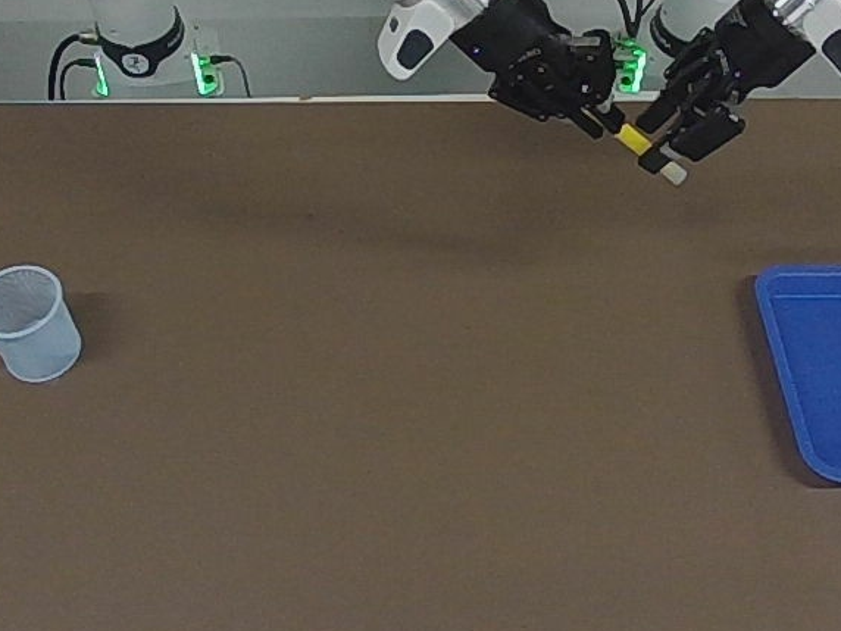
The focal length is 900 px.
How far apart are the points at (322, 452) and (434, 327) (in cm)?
19.6
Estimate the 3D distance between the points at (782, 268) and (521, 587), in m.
0.490
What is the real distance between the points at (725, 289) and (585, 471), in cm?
29.7
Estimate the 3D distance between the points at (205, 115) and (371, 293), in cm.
37.1
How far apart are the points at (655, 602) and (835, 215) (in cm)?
56.1
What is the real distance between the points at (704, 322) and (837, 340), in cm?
14.7
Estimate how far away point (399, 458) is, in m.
0.941
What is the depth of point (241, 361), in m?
1.004
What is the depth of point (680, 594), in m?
0.866
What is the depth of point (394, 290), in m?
1.063
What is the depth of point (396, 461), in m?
0.940
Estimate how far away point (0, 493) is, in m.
0.908
